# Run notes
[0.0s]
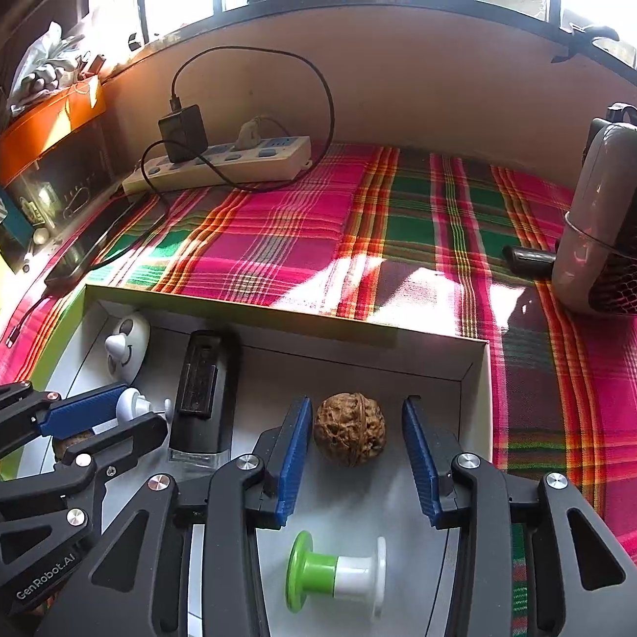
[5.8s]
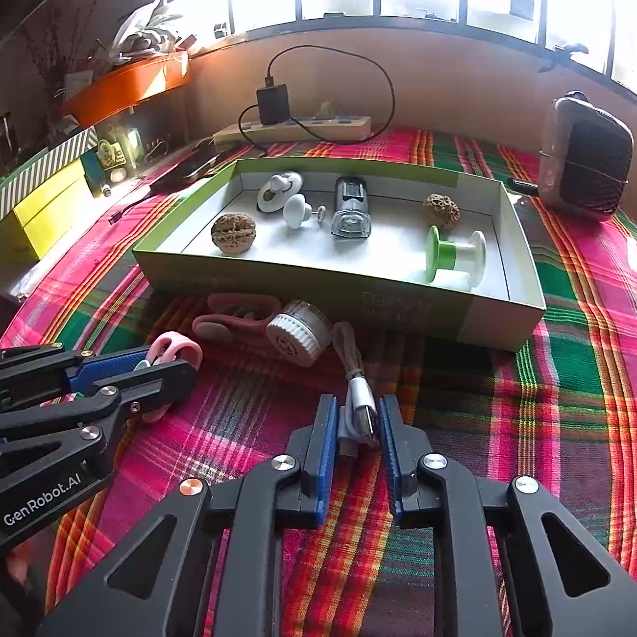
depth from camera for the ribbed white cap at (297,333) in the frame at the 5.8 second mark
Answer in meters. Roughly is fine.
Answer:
~0.12 meters
